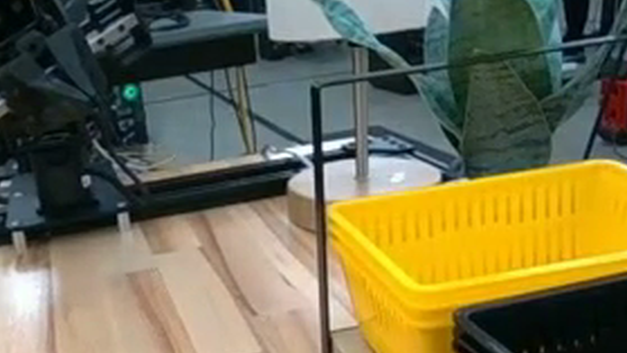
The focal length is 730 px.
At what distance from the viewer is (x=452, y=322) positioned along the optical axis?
0.286 m

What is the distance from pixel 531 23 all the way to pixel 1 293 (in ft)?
1.420

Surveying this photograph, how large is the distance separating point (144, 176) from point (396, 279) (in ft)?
1.878

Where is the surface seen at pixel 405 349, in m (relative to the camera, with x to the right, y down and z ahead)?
(0.037, 0.072, 0.313)

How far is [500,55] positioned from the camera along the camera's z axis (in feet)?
1.329

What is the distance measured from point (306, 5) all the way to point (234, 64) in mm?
548

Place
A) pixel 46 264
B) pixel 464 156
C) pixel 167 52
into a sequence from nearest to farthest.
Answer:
pixel 464 156 < pixel 46 264 < pixel 167 52

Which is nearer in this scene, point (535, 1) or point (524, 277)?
point (524, 277)

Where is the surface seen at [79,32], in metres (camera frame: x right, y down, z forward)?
(-0.175, -0.109, 0.541)

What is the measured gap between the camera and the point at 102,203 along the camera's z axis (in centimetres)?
71.6

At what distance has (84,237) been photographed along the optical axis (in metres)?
0.689

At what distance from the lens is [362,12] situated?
1.904ft

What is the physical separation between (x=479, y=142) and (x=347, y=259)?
146 mm

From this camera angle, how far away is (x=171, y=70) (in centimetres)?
107.2

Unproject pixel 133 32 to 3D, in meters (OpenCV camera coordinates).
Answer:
(-0.145, -0.116, 0.588)

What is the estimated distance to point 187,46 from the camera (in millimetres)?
1076

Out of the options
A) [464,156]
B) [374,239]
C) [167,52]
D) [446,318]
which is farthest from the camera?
[167,52]

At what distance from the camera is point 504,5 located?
41.2cm

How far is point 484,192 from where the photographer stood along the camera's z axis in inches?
15.92

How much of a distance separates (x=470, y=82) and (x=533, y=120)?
0.048 metres

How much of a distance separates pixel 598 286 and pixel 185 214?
19.93 inches

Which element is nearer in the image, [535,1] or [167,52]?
[535,1]

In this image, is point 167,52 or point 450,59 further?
point 167,52
